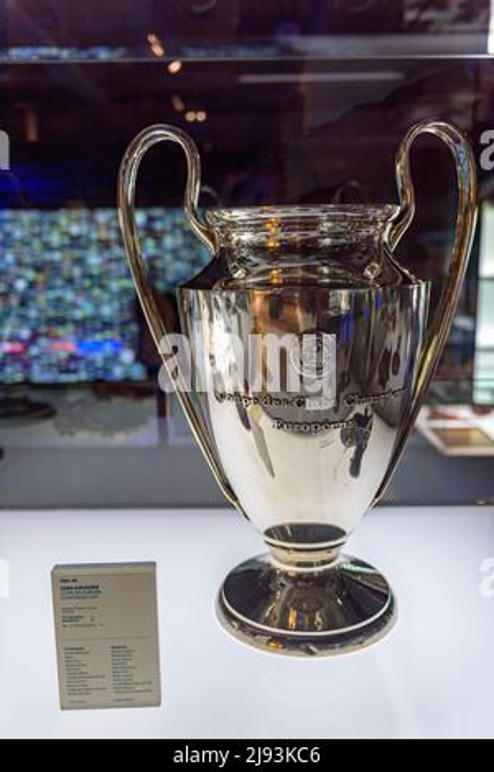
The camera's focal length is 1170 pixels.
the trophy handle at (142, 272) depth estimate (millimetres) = 1636
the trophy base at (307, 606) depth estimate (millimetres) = 1628
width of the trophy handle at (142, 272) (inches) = 5
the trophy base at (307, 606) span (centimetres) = 25
